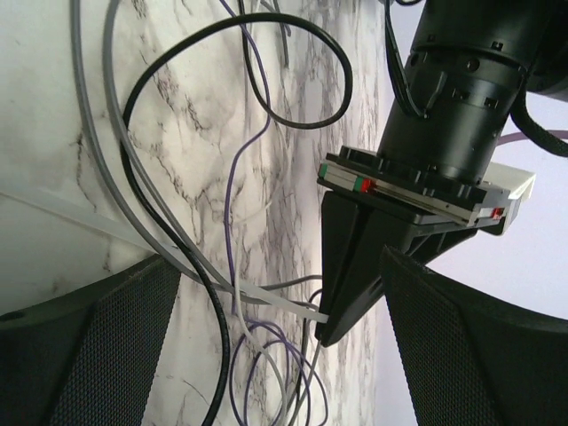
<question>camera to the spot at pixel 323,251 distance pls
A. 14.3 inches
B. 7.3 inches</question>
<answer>B</answer>
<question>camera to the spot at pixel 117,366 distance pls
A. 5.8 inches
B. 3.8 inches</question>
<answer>B</answer>
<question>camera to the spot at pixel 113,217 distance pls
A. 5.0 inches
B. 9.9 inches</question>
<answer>A</answer>
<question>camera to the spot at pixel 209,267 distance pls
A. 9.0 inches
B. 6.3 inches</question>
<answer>B</answer>
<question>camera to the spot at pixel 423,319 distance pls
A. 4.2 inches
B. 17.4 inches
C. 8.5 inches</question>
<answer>A</answer>
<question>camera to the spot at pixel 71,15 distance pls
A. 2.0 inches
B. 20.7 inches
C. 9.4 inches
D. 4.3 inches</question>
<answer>D</answer>
